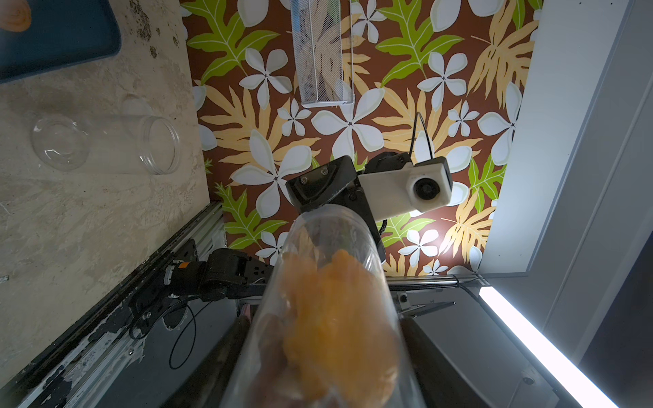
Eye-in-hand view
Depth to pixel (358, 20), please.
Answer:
~60.2 centimeters
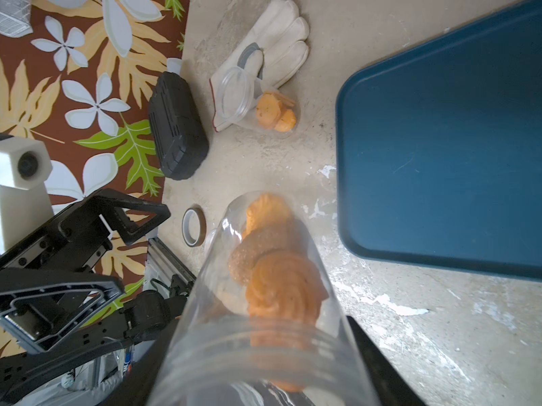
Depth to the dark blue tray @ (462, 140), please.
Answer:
~23.8 centimeters
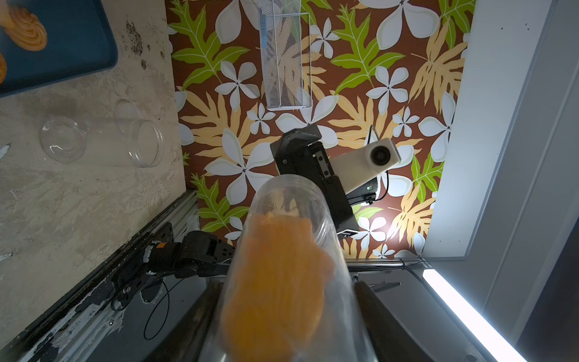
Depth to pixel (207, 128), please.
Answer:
~69.7 centimeters
